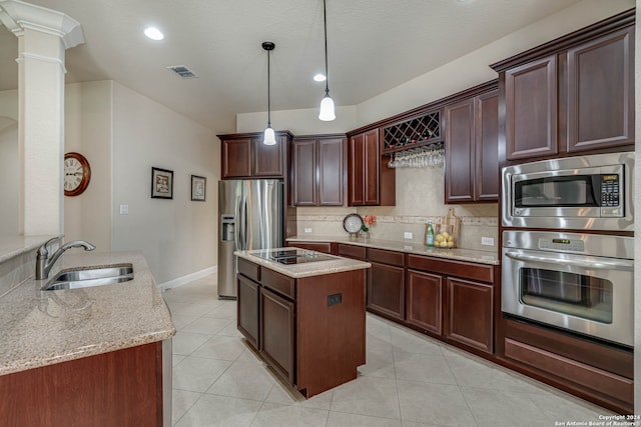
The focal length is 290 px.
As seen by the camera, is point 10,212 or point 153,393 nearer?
point 153,393

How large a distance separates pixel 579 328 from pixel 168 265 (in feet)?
15.9

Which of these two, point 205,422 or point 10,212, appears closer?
point 205,422

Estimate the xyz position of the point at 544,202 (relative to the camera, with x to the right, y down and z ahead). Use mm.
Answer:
(1574, -77, 2023)

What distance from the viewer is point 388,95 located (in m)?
3.88

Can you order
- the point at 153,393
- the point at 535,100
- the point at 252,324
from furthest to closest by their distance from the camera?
1. the point at 252,324
2. the point at 535,100
3. the point at 153,393

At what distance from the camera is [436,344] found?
2693mm

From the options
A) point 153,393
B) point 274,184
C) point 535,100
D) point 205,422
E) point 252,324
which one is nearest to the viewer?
point 153,393

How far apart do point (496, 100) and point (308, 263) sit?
212 cm

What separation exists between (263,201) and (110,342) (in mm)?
3222

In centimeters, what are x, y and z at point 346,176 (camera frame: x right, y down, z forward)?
(36, -52, 406)

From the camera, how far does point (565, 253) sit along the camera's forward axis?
191cm

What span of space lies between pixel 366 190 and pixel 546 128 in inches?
80.5

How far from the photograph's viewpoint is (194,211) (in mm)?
5199

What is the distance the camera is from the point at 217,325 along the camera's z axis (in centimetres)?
315

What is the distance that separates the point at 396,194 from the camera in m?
3.79

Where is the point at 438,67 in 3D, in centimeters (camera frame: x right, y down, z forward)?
(133, -165, 325)

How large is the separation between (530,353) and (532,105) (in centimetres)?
180

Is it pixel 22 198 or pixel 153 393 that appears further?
pixel 22 198

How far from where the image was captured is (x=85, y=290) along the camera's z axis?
1.37 m

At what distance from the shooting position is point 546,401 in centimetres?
188

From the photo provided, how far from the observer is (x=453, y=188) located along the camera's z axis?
2.83 metres

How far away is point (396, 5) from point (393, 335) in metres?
2.92
